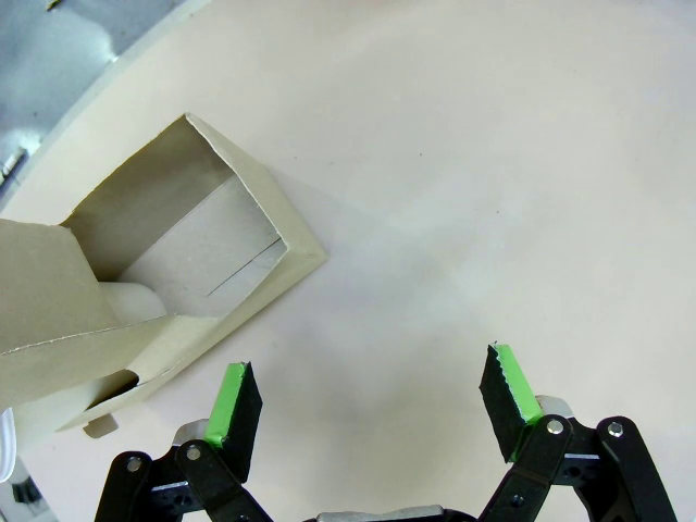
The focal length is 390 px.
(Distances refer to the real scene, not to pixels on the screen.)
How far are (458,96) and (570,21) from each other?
12.7 cm

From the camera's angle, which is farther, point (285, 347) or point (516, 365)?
point (285, 347)

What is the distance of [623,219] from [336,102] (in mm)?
211

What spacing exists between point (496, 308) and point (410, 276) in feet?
0.186

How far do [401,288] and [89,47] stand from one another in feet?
6.648

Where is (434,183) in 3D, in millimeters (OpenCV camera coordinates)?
(54, -52, 238)

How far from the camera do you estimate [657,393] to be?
0.207 meters

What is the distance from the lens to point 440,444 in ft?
0.746

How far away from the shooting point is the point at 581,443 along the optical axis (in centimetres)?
8.3

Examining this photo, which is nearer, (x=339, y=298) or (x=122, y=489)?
(x=122, y=489)

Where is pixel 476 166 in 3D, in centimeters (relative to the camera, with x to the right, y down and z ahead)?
(8.2, -6.3, 23.5)

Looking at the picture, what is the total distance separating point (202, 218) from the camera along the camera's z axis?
25.8 cm

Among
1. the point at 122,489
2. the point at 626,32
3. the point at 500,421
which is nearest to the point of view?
the point at 122,489

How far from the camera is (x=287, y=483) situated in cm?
23.9

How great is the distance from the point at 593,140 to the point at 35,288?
1.049 feet

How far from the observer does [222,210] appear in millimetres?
256

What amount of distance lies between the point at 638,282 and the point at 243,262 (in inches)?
10.52

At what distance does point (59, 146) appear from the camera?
28.6cm

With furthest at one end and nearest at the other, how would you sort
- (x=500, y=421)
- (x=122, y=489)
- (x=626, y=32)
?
(x=626, y=32), (x=500, y=421), (x=122, y=489)

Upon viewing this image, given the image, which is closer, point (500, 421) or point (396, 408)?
point (500, 421)

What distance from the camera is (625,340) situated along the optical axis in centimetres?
21.4

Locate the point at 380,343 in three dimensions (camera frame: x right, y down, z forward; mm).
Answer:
(20, 46, 237)

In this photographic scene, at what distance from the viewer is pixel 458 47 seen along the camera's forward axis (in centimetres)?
24.1
